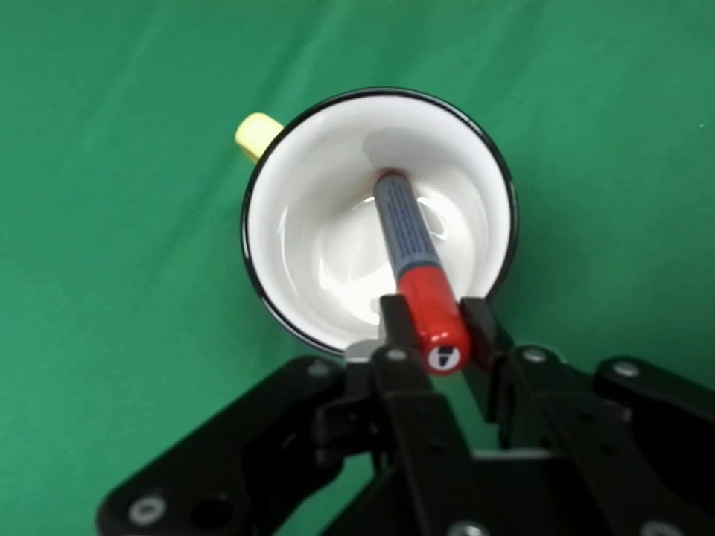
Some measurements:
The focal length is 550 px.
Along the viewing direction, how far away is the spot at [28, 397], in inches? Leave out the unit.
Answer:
11.4
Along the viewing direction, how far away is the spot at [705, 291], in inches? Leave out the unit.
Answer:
9.8
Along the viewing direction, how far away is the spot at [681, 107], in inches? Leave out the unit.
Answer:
10.4
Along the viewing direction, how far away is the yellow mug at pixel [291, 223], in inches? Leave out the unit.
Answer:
8.3
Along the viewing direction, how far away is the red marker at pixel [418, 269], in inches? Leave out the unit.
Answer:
7.0
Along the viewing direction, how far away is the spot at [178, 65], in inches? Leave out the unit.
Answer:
12.2
